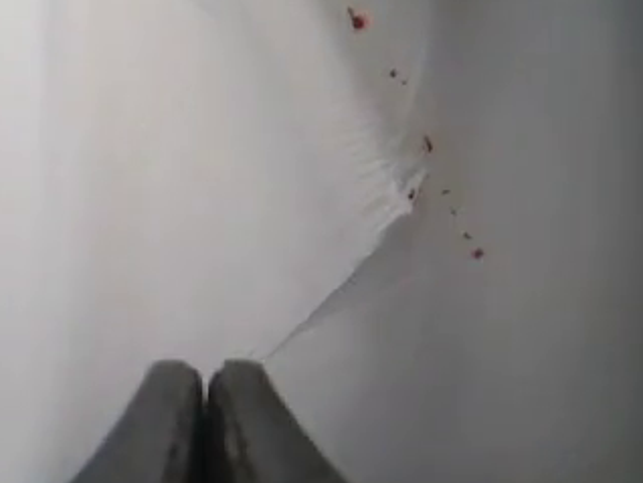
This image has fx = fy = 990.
The camera depth at the spot at pixel (387, 128) is 915 mm.
Measured in 3D, the distance from the spot at pixel (334, 407) to the spot at pixel (581, 298) is 254 mm.
From the spot at pixel (144, 344) to the spot at pixel (579, 316) it is 413 mm.
The distance between the camera and the spot at pixel (334, 407) comes out to 973 mm.
The actual distance between the spot at pixel (502, 146) and the spot at pixel (162, 229) is close to 319 mm.
